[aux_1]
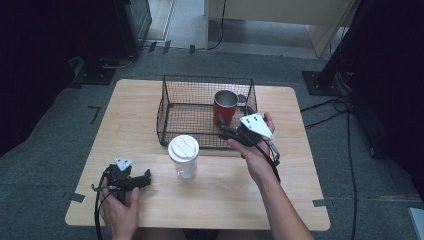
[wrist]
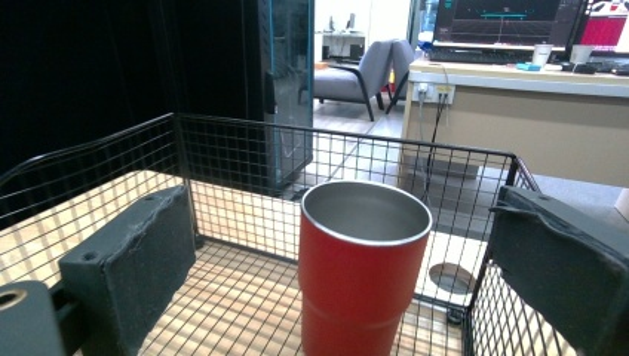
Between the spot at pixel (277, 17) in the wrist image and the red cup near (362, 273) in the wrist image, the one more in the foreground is the red cup near (362, 273) in the wrist image.
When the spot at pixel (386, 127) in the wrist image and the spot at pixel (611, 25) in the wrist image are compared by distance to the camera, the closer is the spot at pixel (611, 25) in the wrist image.
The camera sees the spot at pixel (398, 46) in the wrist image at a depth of 10.9 feet.
